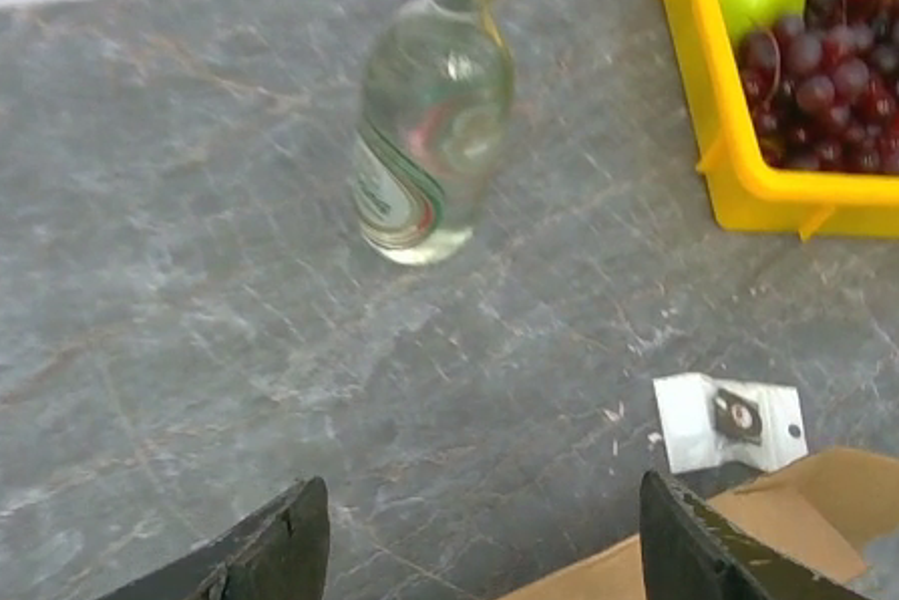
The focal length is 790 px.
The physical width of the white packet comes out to 0.04 m.
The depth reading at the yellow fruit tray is 0.41 m.
